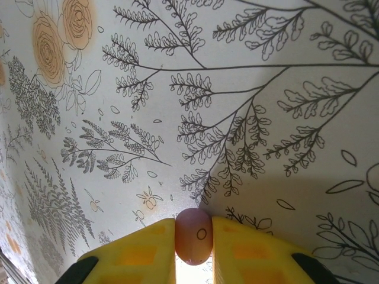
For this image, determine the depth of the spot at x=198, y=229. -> It's roughly 3.4 in from the lens.
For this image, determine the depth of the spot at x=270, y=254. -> It's roughly 2.6 in from the lens.
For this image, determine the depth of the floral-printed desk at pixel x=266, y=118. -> It's roughly 2.7 in from the lens.
